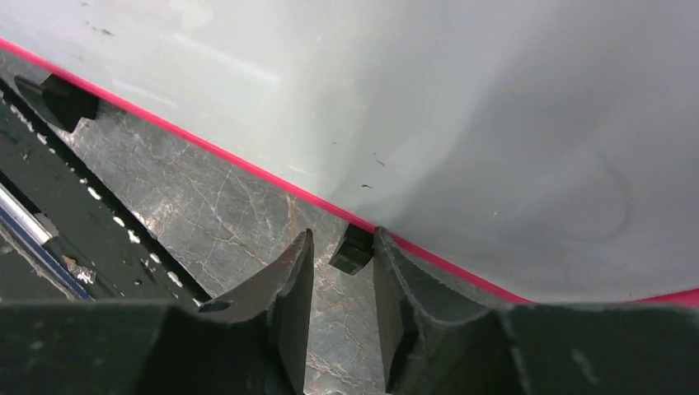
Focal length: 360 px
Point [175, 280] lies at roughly 20 centimetres from the camera.
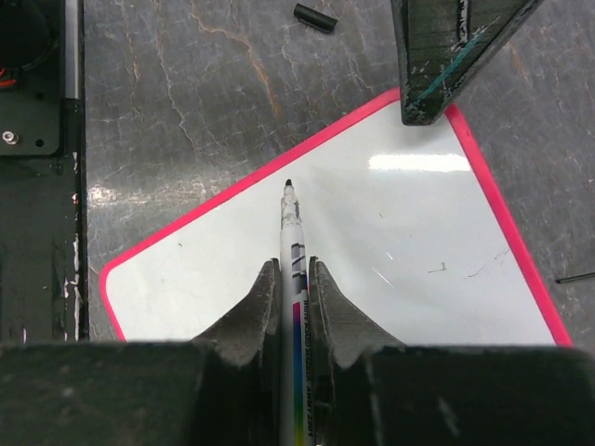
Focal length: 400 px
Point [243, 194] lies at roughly 23 centimetres from the camera.
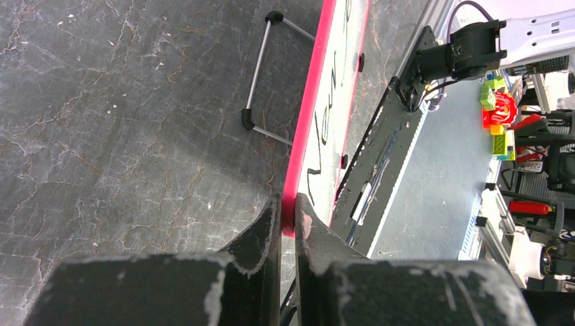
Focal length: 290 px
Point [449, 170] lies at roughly 69 centimetres from the camera.
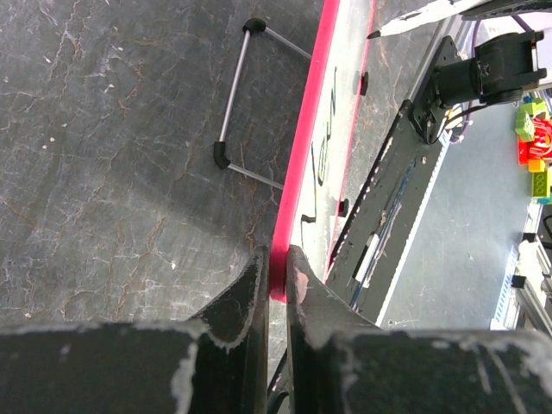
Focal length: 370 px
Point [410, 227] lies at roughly 54 centimetres from the camera.
